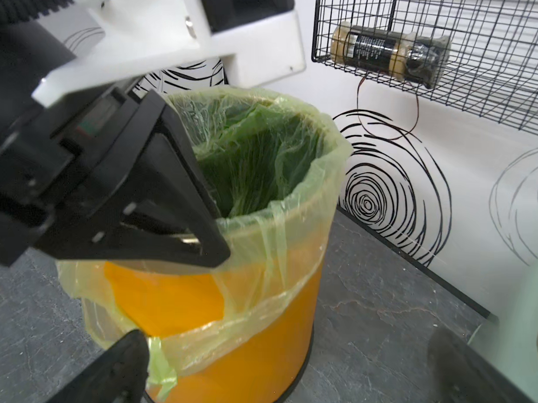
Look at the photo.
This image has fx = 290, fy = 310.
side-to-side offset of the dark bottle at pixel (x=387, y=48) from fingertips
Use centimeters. Right by 8.7 cm.
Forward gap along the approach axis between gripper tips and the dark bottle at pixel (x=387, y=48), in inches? ~8.9 in.
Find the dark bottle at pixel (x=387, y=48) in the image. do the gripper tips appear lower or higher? Lower.
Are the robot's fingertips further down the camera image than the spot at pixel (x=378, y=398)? No.
